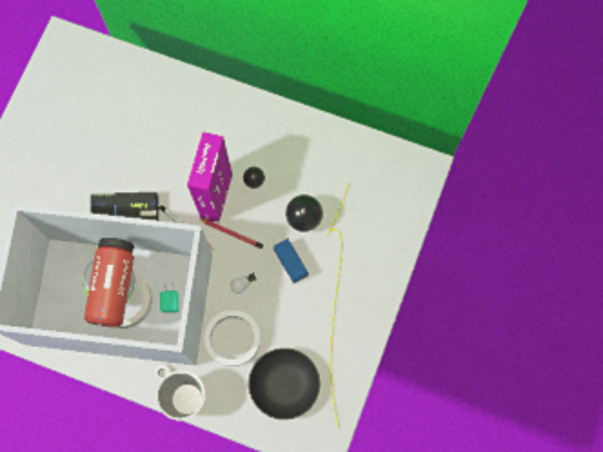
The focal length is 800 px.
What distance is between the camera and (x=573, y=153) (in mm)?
2438

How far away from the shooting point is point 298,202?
4.541 ft

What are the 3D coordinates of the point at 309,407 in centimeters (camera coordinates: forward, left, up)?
(131.7, -1.3, -30.2)

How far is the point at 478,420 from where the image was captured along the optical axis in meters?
2.205

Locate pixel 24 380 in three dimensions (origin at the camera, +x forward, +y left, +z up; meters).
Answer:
(2.242, 0.783, -0.437)

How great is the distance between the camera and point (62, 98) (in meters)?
1.513

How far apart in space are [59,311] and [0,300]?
0.163 metres

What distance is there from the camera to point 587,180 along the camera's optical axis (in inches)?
94.97

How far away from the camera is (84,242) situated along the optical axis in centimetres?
141.8

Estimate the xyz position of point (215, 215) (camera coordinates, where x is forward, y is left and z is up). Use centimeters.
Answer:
(140.0, 15.0, 1.8)

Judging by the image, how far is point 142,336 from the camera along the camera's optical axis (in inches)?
54.23

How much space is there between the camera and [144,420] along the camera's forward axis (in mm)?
2208

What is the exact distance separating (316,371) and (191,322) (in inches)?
9.07

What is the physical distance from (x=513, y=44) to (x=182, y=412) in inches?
67.81

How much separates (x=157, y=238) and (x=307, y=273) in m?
0.263

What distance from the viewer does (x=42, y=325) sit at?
4.540 feet

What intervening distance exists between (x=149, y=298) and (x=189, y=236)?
0.501ft
